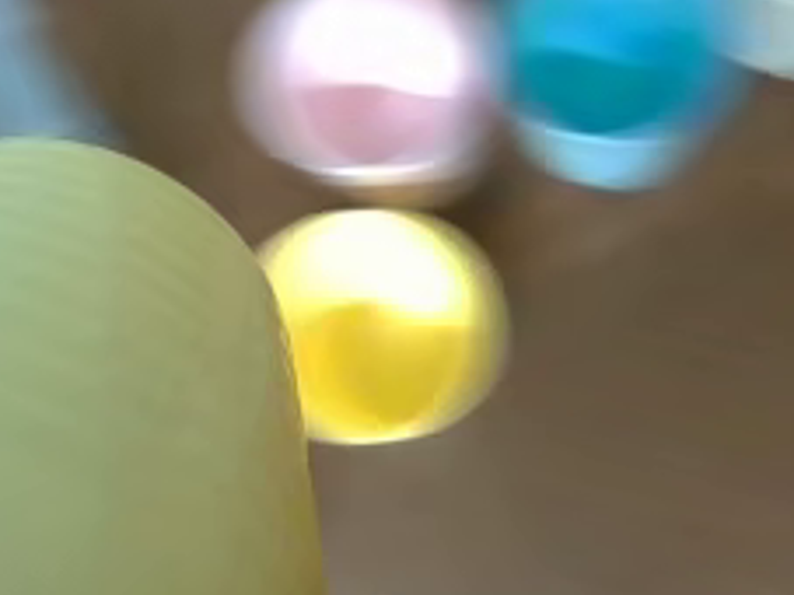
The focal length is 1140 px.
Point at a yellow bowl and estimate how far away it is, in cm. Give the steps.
Location: (386, 288)
Endpoints: (363, 211), (423, 430)
Apparent span = √((423 − 363)² + (430 − 211)²) = 227 px
Physical span ≈ 7.4 cm
Depth = focal length × physical span ÷ apparent span = 1140 × 7.4 ÷ 227 = 37.2 cm
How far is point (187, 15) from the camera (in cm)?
49.8
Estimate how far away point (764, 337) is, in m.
0.412
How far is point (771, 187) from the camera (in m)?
0.423
